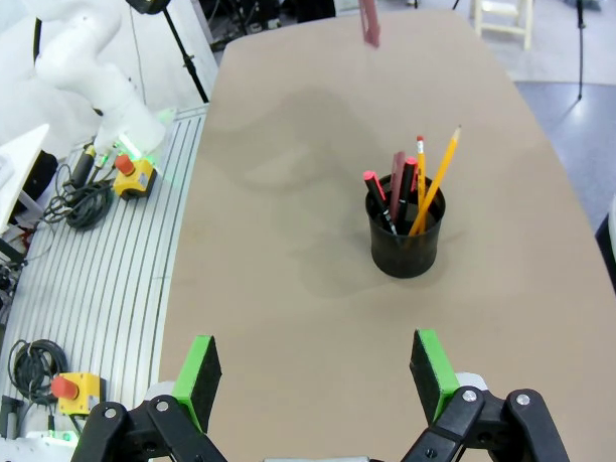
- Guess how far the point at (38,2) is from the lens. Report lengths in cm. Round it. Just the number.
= 49
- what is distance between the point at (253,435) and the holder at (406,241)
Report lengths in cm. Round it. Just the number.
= 27
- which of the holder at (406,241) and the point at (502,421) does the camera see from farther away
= holder at (406,241)
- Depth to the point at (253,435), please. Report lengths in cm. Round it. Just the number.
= 36
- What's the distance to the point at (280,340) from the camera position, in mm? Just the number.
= 417
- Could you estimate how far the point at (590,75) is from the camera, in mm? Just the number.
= 1873
